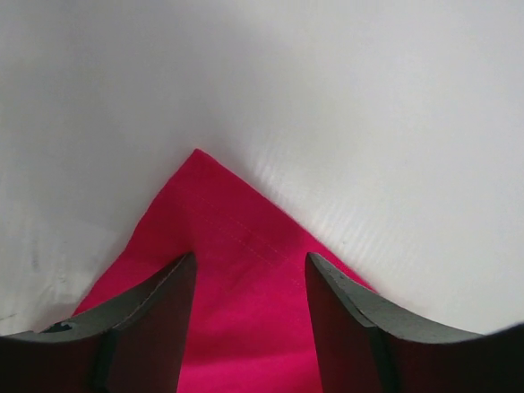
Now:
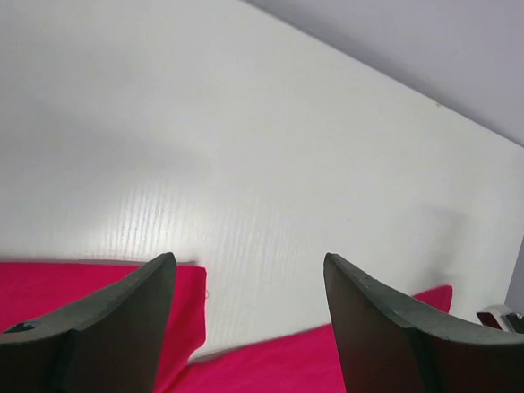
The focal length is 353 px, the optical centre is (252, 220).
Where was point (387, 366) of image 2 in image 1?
on the gripper
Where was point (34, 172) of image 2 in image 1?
[278, 69]
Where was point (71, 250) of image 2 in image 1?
[279, 191]
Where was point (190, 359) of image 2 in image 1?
hidden
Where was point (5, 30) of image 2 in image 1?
out of view
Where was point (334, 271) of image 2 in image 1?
on the gripper
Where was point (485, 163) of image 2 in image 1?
out of view
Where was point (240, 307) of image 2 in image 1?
hidden
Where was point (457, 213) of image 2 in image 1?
out of view
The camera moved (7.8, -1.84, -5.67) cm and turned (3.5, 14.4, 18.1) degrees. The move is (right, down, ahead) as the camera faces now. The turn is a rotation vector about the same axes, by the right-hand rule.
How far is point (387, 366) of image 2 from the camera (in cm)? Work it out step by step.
Match in image 1: it moves with the camera, so can't triangulate
Estimated depth ≈ 8.2 cm
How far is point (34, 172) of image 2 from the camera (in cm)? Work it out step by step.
Match in image 1: (278, 69)
Lens distortion: small
With the camera's turn undone = (278, 69) rotated by (-3.5, -14.4, -18.1) degrees = (145, 103)
Shift in x = 145 - 34 = 111 px
Pixels from centre = 145 - 252 = -107 px
Depth = (focal length · move right - pixels from centre · move ahead) / shift = (353 · 7.8 - (-107) · (-5.67)) / 111 = (2753.4 - 606.69) / 111 = 2146.71 / 111 = 19.3 cm
